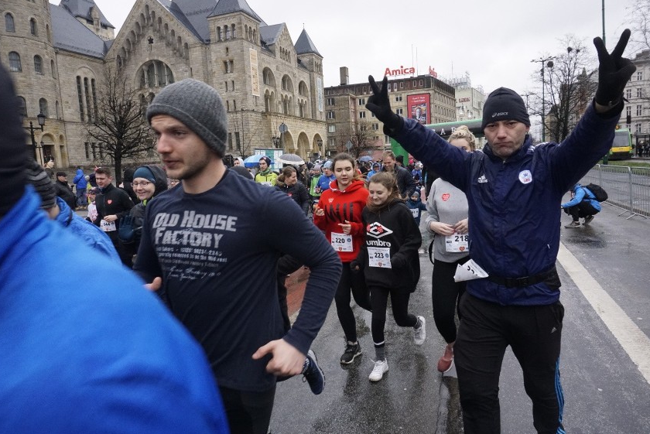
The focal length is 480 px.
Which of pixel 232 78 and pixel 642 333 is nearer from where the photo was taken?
pixel 642 333

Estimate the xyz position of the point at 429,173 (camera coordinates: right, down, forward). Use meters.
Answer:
(1.75, -0.73, 7.97)

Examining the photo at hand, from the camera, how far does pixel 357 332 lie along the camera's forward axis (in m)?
5.31

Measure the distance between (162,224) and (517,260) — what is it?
1811 millimetres

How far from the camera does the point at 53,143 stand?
50.2 m

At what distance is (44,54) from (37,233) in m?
57.4

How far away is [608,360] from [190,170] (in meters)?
4.00

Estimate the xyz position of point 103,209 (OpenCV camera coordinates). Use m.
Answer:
(-3.27, -0.11, 7.04)

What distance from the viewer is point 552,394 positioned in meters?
2.60

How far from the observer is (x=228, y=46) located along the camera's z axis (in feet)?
184

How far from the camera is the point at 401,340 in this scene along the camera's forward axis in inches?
195

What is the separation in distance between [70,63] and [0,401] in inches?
2466

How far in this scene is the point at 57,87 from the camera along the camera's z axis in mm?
51617

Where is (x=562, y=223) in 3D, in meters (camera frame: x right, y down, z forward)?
(5.97, 0.17, 11.94)

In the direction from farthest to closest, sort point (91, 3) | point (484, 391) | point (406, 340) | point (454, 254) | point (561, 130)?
1. point (91, 3)
2. point (561, 130)
3. point (406, 340)
4. point (454, 254)
5. point (484, 391)

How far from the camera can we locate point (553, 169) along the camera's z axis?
2541mm

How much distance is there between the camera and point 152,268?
2.26 meters

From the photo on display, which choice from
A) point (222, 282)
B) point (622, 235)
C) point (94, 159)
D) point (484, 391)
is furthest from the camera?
point (94, 159)

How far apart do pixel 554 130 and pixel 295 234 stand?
49830 mm

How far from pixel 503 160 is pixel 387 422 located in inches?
79.0

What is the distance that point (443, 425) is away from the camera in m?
3.32

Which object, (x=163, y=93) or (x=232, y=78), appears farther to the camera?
(x=232, y=78)

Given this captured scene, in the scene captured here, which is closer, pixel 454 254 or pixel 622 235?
pixel 454 254
